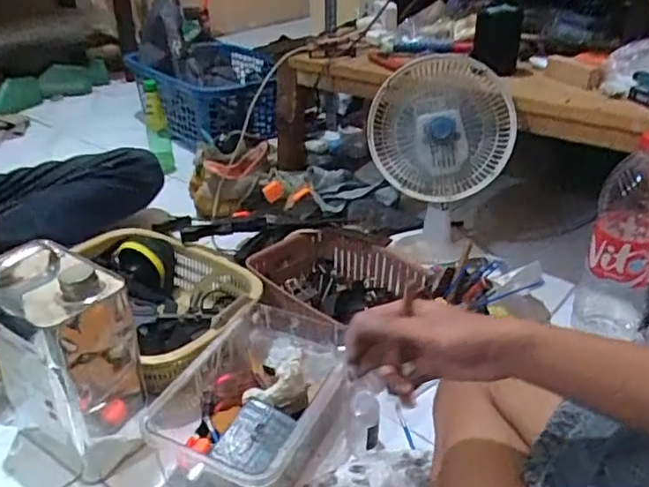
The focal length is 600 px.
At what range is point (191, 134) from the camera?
5.115ft

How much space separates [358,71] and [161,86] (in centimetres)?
53.9

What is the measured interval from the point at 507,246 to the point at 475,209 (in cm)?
12.7

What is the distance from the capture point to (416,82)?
0.986 meters

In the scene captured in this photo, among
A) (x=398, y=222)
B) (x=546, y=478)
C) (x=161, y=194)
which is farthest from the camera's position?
(x=161, y=194)

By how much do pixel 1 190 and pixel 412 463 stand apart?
851 mm

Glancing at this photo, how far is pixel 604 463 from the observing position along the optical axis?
53.2cm

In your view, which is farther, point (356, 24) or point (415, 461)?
point (356, 24)

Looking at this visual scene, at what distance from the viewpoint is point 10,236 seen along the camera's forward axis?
1.082 m

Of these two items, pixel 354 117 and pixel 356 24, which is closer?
pixel 356 24

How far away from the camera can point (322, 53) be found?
3.802ft

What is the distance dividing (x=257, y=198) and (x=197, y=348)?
0.502 m

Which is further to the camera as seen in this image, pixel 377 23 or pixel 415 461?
pixel 377 23

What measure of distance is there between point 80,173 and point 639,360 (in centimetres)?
97.4

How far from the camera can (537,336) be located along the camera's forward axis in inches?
19.82

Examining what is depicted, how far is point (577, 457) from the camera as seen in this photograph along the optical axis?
0.542m

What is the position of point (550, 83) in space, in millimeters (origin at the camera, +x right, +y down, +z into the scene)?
(364, -258, 979)

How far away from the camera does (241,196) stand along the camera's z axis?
4.023ft

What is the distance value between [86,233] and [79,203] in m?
0.068

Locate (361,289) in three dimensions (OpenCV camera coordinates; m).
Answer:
(0.058, 0.072, 0.931)

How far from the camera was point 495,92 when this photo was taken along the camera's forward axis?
3.168ft

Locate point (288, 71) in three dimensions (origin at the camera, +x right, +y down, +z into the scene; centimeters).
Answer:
(-7.6, -36.3, 125.8)

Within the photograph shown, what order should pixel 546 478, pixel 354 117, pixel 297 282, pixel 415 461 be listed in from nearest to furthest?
pixel 546 478, pixel 415 461, pixel 297 282, pixel 354 117
